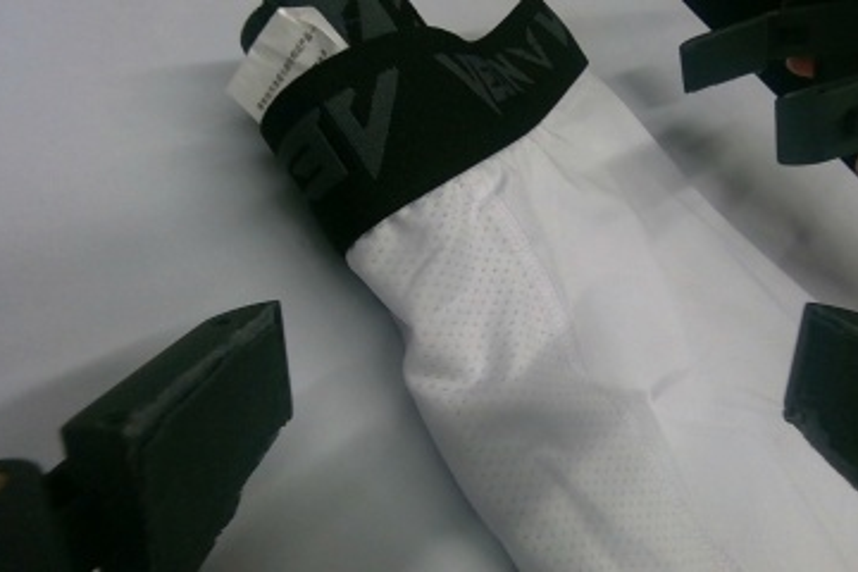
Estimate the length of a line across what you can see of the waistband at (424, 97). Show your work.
Real span ≈ 3.6 cm
Endpoints: (382, 33), (469, 164)
Span in the image = √((469 − 382)² + (164 − 33)²) = 157 px
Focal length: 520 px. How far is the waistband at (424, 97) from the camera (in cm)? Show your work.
Distance = focal length × real span / span in the image = 520 × 3.6 / 157 = 11.9 cm
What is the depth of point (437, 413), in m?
0.115
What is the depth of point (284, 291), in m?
0.121
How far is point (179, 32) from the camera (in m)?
0.153
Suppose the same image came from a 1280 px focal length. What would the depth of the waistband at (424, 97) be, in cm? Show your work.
Distance = focal length × real span / span in the image = 1280 × 3.6 / 157 = 29.4 cm
